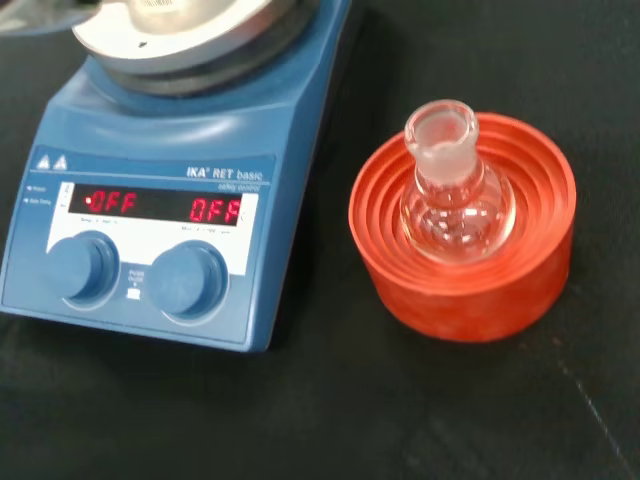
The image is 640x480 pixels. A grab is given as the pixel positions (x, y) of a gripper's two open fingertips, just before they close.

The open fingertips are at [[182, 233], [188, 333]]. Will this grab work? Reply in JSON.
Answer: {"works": true}

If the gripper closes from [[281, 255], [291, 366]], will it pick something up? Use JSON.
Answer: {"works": false, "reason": "misses"}

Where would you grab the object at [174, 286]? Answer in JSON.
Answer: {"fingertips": [[164, 336], [206, 225]]}

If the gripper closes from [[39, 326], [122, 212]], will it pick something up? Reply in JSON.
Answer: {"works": true}

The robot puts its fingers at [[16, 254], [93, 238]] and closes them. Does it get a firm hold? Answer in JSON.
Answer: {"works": false, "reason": "finger_hits_object"}

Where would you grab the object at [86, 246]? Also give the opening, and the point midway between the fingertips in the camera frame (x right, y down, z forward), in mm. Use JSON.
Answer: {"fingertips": [[61, 320], [98, 219]], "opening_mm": 53, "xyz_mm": [-121, 14, 308]}

